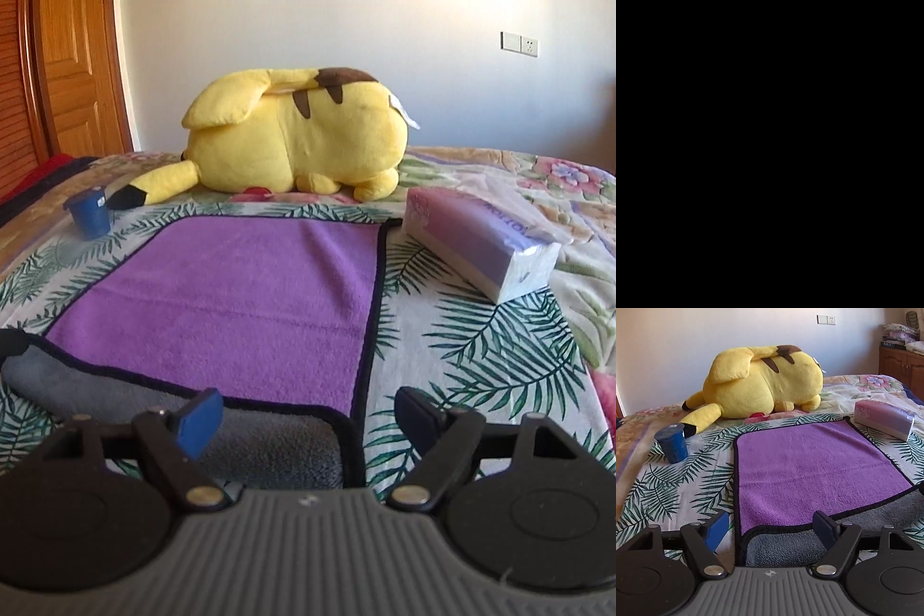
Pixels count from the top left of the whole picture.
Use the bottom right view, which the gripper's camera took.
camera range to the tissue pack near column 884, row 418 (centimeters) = 39
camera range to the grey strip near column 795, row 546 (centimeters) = 19
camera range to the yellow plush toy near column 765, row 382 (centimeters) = 53
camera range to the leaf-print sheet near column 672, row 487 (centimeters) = 31
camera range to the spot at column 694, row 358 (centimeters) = 128
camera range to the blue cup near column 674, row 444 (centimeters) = 34
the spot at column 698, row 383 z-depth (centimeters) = 142
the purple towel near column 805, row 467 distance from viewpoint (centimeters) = 31
